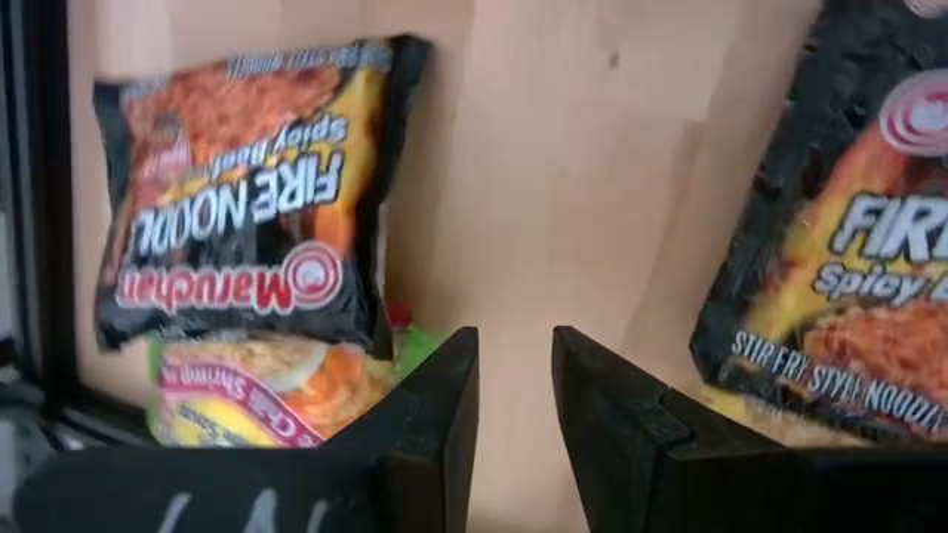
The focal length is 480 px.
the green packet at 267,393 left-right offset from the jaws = 3.9 in to the left
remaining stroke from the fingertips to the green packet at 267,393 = 2.9 in
